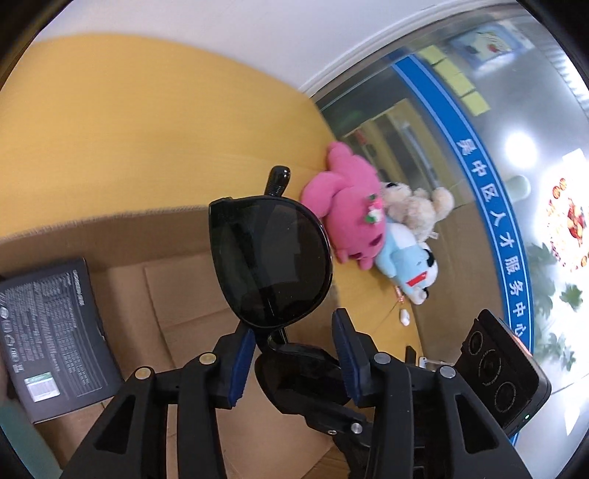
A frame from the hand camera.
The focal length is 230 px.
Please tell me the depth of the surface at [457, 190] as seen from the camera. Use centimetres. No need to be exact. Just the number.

56

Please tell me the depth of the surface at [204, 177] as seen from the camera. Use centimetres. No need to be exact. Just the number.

29

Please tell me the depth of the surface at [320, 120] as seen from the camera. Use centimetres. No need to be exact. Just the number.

70

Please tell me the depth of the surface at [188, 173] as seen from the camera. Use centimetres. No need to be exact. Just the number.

27

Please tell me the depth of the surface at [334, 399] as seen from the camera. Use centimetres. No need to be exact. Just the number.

11

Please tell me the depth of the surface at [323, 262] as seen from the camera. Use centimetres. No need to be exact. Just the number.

10

